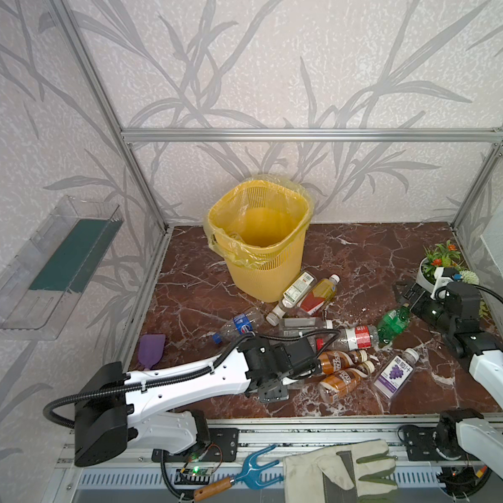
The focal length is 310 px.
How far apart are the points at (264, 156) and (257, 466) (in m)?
0.88
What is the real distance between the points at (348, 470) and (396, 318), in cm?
42.3
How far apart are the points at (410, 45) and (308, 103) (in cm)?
30.1
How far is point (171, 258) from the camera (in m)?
1.13
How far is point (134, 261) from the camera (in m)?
1.08
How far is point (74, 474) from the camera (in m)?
0.71
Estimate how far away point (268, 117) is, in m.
0.94
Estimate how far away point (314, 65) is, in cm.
83.1
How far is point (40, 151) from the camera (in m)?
0.69
